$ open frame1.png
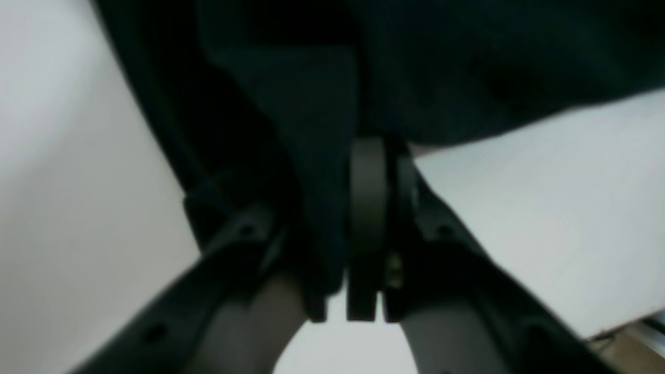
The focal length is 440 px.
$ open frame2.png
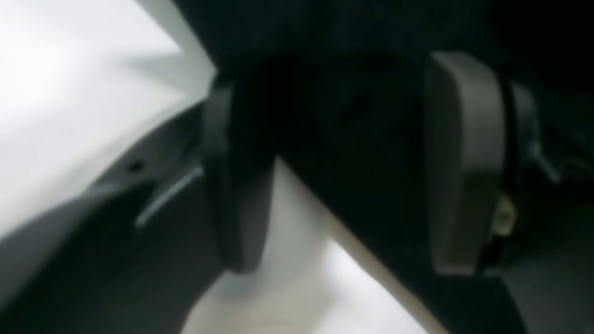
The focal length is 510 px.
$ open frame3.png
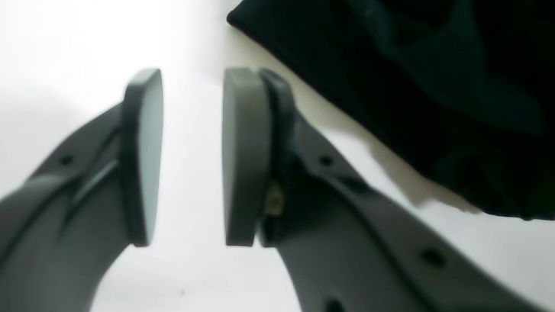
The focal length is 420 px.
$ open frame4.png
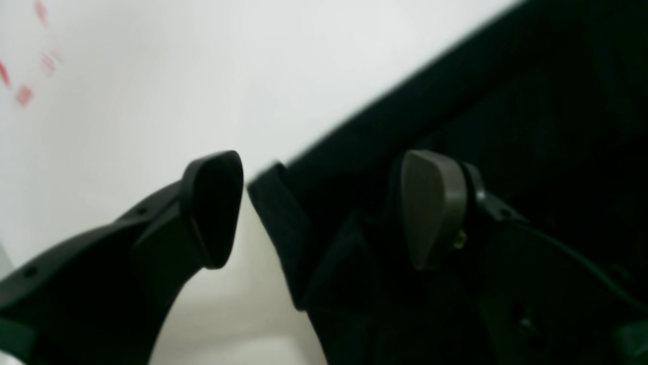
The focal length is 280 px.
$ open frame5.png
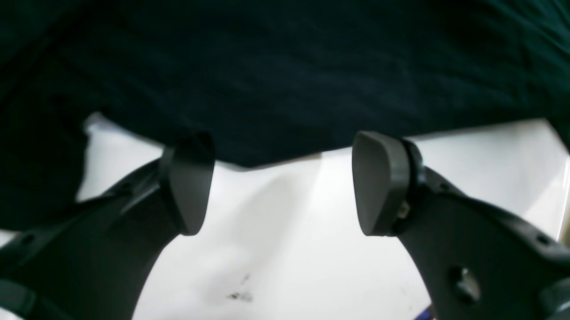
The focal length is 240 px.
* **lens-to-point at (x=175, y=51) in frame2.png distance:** 0.118 m.
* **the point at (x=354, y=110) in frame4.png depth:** 0.155 m.
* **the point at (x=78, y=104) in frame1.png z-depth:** 0.176 m.
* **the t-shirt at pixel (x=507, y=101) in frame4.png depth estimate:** 0.138 m.
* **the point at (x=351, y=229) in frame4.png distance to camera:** 0.174 m.
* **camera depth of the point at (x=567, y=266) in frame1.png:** 0.187 m.
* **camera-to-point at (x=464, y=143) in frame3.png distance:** 0.216 m.
